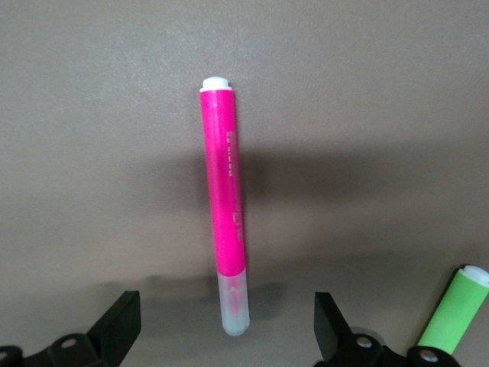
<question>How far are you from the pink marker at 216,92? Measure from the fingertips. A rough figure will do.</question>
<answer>about 11 centimeters</answer>
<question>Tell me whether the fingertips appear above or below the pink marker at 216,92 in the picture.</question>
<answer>below</answer>
